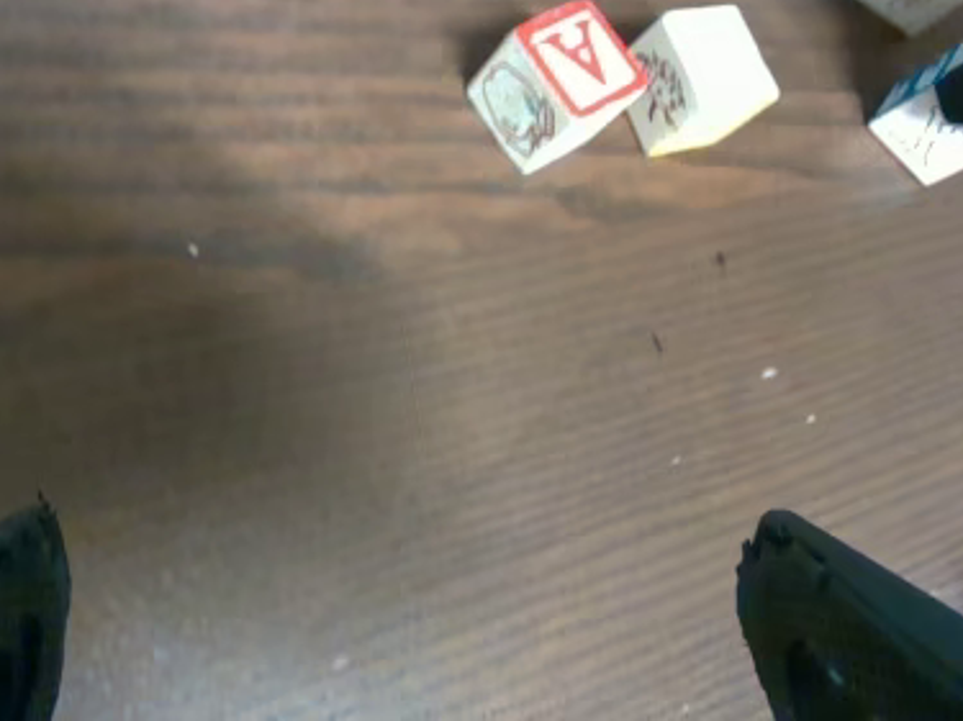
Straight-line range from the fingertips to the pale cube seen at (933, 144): 278 mm.
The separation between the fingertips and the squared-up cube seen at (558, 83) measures 143 mm.
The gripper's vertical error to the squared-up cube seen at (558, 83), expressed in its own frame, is 20 mm up.
